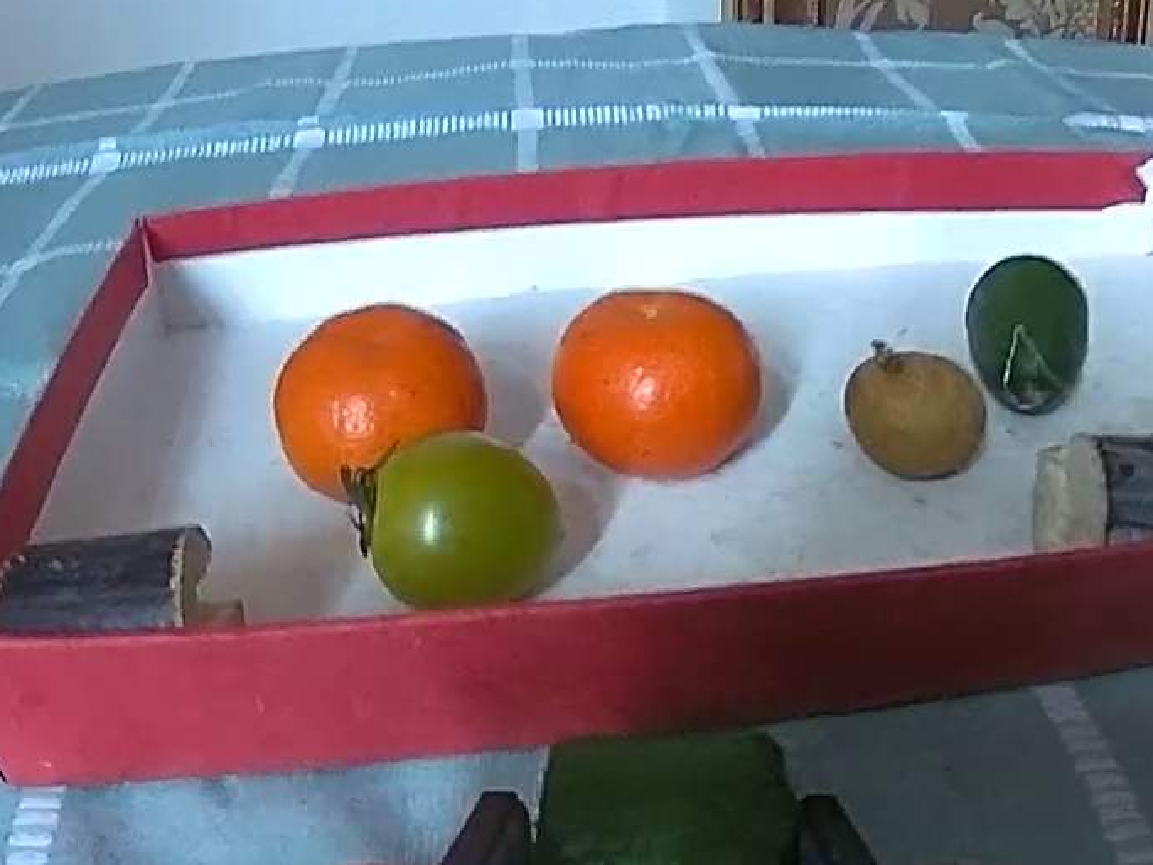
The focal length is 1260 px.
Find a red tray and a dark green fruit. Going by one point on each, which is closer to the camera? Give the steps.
Red tray: pixel (693, 616), depth ~ 18.4 cm
Dark green fruit: pixel (1030, 312), depth ~ 28.4 cm
Depths: 18.4 < 28.4
Answer: red tray
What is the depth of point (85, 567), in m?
0.186
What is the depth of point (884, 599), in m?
0.189
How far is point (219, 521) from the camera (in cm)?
25.3
